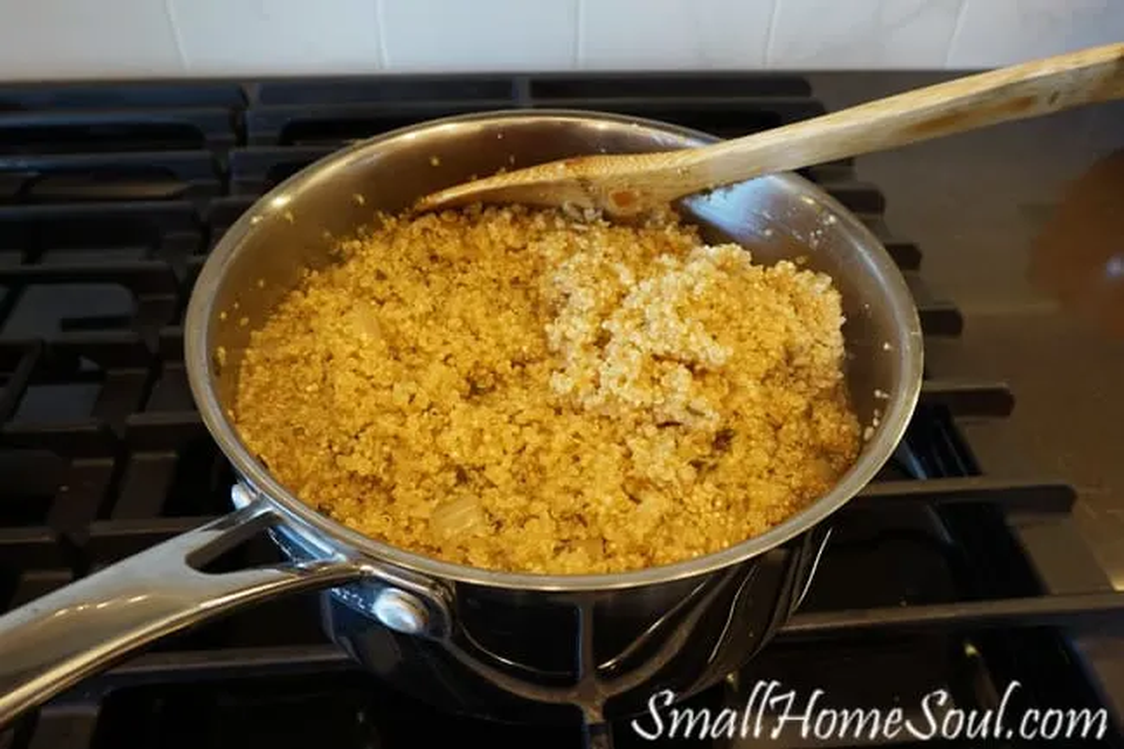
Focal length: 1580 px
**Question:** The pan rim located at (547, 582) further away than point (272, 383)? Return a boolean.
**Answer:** false

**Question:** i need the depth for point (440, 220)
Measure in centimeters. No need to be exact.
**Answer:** approx. 57 cm

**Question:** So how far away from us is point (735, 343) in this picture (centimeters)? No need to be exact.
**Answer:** approx. 52 cm

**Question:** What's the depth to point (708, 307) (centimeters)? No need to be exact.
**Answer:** approx. 52 cm

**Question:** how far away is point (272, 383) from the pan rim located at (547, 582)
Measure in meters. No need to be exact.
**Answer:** approx. 0.15 m

